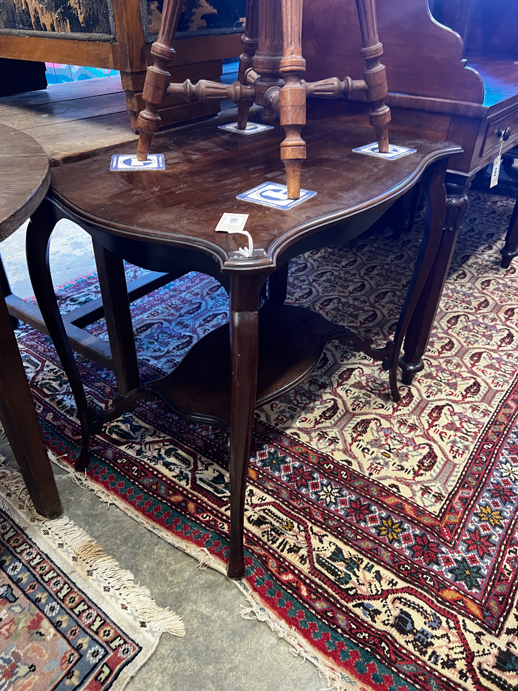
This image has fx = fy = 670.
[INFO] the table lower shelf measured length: 0.82 m
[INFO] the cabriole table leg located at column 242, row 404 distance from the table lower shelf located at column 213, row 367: 0.49 m
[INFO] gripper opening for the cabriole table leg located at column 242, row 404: 0.04 m
